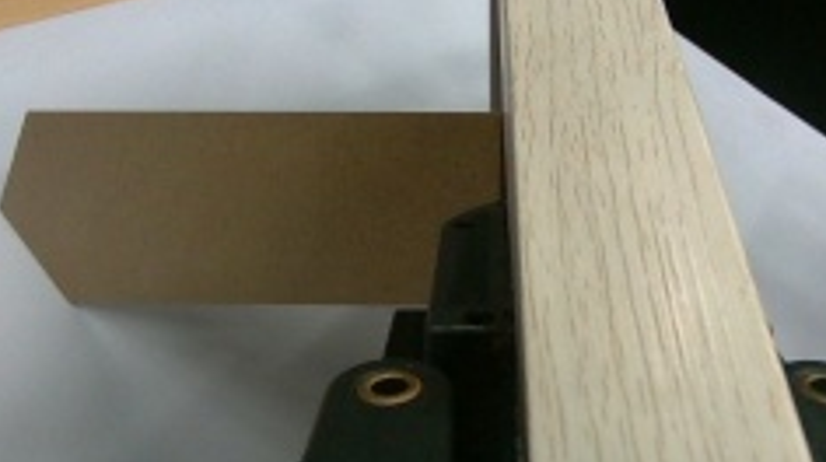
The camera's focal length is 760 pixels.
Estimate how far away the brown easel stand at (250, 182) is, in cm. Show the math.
Actual size ~ 5.9 cm
Endpoints: (250, 113), (250, 302)
Size in the image = 302 - 113 = 189 px
Distance from the camera = focal length * actual size / size in the image = 760 * 5.9 / 189 = 23.7 cm
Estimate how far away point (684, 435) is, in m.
0.064
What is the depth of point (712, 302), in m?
0.073
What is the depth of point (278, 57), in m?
0.365
